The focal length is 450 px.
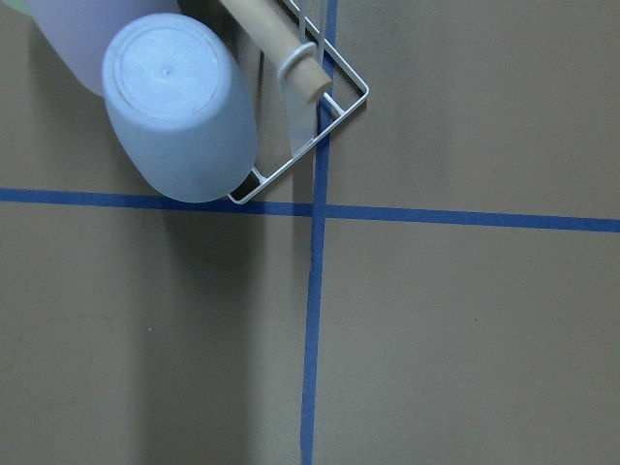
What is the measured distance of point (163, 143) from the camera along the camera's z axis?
195 mm

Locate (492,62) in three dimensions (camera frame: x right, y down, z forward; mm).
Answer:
(142, -131, 347)

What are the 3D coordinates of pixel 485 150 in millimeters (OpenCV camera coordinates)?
(136, -62, 346)

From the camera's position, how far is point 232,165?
0.24 metres

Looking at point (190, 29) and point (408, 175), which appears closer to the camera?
point (190, 29)

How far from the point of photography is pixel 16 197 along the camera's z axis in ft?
1.13

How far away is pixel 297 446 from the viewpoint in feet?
1.13

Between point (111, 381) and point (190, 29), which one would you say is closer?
point (190, 29)

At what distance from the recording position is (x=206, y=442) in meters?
0.34

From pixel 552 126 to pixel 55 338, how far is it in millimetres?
419

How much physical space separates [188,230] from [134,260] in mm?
48

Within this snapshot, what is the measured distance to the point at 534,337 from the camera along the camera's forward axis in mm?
346

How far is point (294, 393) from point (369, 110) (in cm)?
22.7

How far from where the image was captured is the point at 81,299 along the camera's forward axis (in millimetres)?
344

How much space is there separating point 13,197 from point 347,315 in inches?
10.78

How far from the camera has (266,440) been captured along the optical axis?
0.34 meters

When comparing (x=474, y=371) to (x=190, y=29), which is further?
(x=474, y=371)

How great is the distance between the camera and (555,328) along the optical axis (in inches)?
13.65

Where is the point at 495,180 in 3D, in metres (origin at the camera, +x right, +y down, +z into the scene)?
(0.144, -0.039, 0.346)

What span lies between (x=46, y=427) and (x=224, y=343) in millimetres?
153

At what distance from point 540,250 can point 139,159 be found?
296 millimetres
